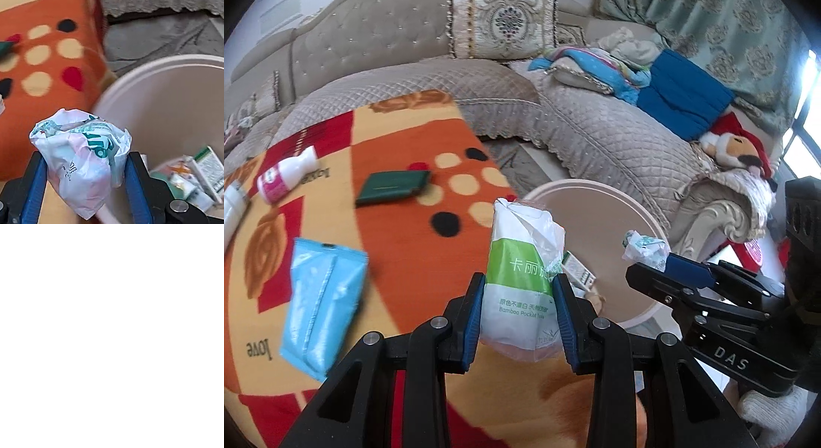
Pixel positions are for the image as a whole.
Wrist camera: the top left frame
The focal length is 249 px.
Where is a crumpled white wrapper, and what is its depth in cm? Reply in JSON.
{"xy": [84, 153], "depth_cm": 10.4}
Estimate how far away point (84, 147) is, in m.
0.104
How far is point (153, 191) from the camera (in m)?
0.086
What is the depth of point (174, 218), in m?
0.070
